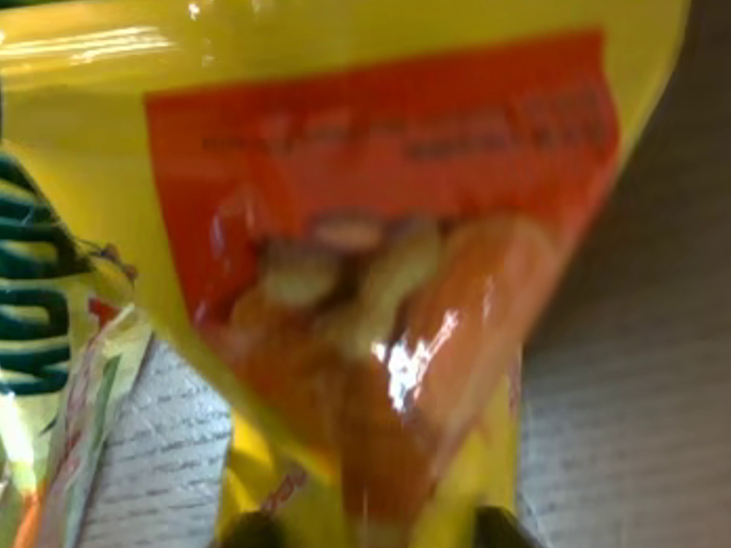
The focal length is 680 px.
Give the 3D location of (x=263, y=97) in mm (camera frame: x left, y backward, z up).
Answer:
(10, -71, 18)

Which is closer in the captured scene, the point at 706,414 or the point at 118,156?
the point at 118,156

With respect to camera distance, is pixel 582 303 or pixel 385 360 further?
pixel 582 303

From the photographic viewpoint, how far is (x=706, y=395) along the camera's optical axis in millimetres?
101

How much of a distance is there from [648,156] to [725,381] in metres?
0.037

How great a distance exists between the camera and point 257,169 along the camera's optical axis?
72mm

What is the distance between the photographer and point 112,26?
0.069 metres

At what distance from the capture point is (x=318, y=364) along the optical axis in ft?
0.247

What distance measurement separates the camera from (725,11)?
0.273ft

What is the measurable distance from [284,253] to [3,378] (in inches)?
1.58

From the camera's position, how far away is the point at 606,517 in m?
0.110

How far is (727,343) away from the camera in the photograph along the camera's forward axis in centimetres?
9.8

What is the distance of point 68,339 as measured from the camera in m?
0.084

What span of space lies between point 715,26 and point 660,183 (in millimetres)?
20

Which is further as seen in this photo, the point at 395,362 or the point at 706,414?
the point at 706,414

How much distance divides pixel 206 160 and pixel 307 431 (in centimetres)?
3.2

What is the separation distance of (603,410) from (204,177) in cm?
6.9

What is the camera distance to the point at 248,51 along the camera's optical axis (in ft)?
0.229

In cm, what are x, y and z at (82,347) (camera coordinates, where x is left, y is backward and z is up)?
(3.6, -8.6, -0.9)

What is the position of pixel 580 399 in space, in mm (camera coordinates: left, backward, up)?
(-33, -103, -19)
